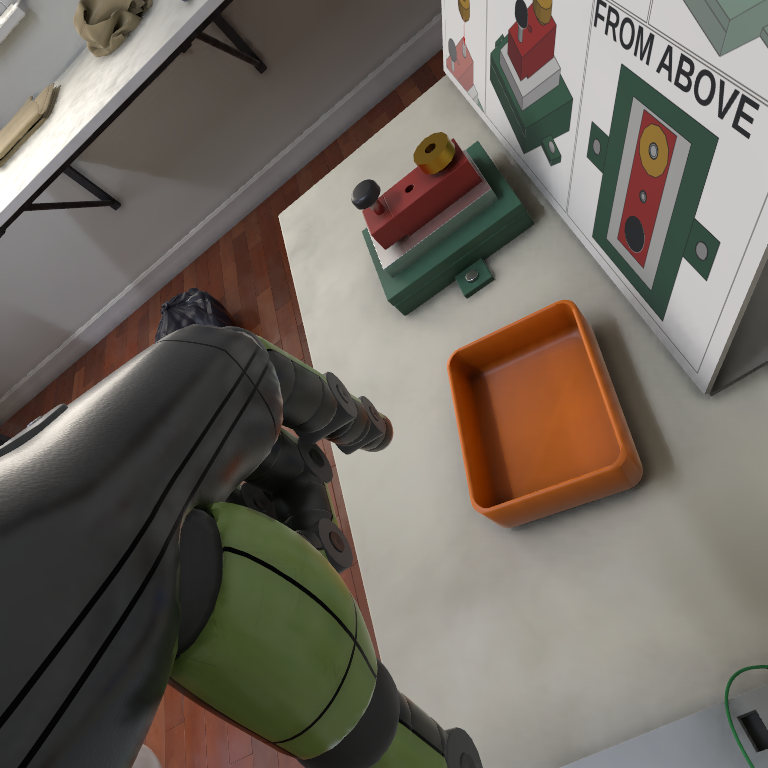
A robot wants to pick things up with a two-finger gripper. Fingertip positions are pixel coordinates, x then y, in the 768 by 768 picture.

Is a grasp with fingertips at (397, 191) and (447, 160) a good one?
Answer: No

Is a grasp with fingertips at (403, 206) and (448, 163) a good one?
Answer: No

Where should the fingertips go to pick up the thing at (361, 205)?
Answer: [[366, 238], [409, 196]]

